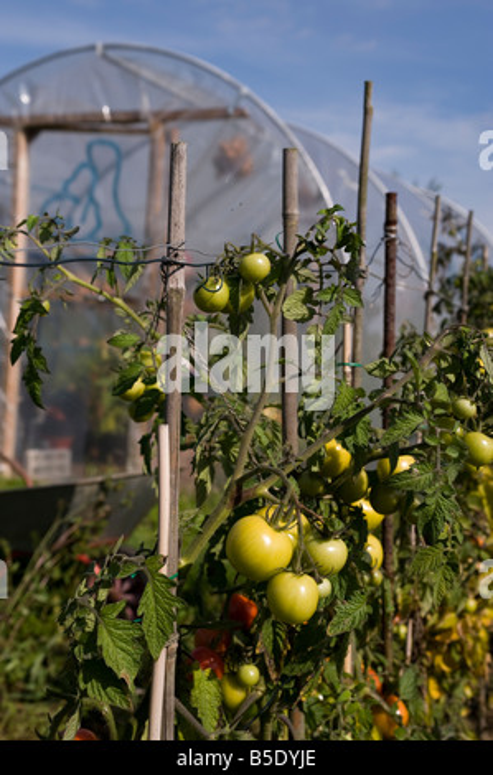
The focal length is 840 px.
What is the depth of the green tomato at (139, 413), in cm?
158.2
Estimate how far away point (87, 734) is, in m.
1.437
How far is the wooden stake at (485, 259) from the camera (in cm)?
387.7
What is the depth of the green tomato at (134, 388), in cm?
163.8
